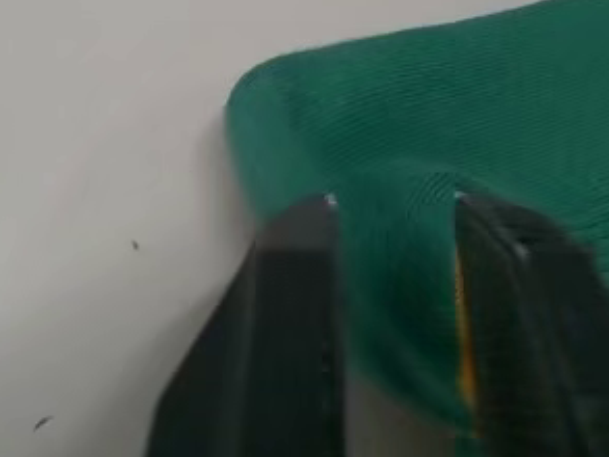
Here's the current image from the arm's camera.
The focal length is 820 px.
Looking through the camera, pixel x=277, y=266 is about 7.5 cm away.
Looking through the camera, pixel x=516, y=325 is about 7.2 cm away.
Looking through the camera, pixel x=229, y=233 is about 13.1 cm away.
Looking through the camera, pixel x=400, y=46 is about 13.4 cm away.
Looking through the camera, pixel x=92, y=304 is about 12.2 cm away.
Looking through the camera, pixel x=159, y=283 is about 12.5 cm away.
